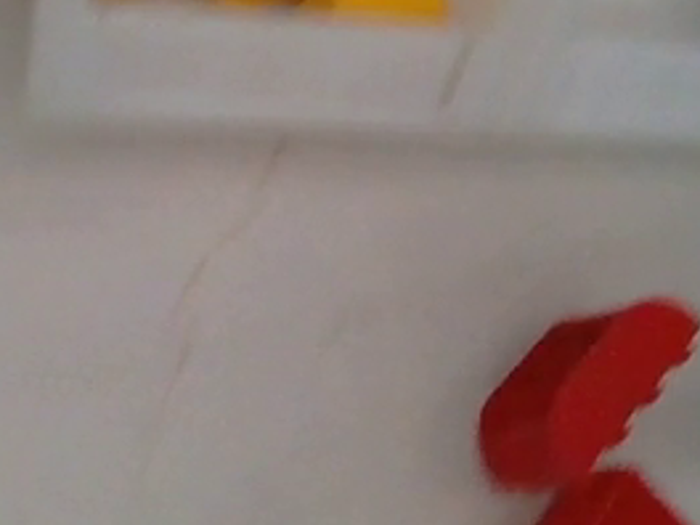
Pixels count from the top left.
Question: The point at x=388, y=348 is how far from the camera? Reply in plain English.
Answer: Approximately 0.28 metres.

Question: Find the real distance, not the image one, between the point at x=388, y=348 and the point at x=226, y=67. Reply in plain English.
Answer: Just about 0.09 metres.

Question: i need the depth for the tray at x=237, y=80
Reply in plain English.
Answer: Close to 0.24 metres.

